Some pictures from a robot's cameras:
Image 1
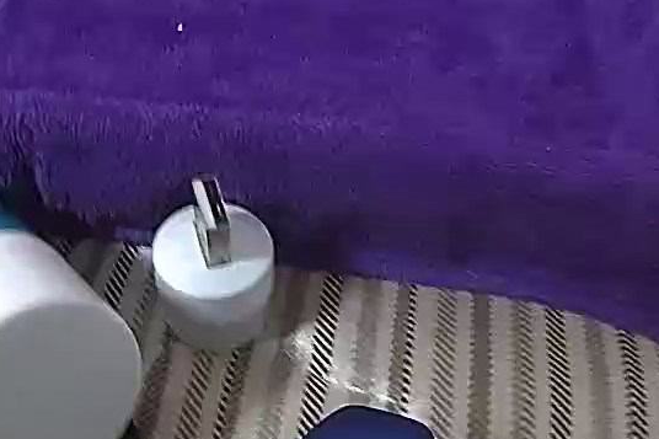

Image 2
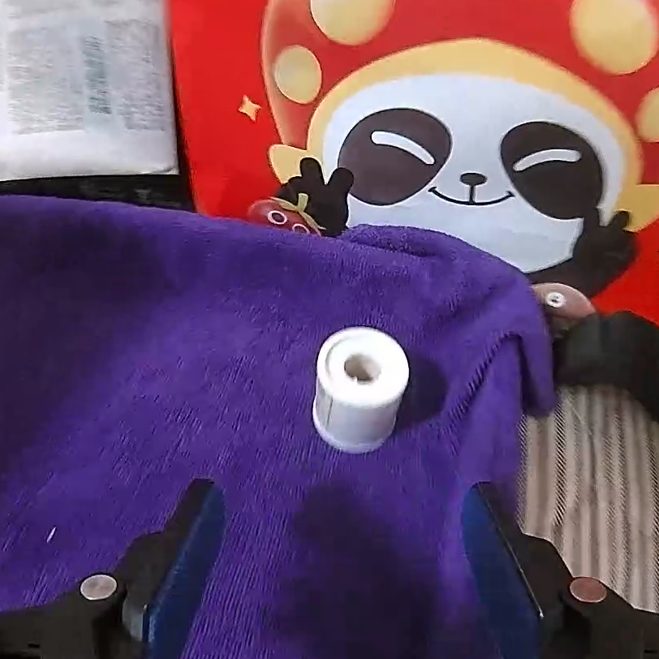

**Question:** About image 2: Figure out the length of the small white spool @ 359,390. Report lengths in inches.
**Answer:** Estimated 1.7 inches.

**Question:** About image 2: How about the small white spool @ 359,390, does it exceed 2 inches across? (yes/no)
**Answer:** No

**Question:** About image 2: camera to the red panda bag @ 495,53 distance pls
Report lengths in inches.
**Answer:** Estimated at 4.9 inches.

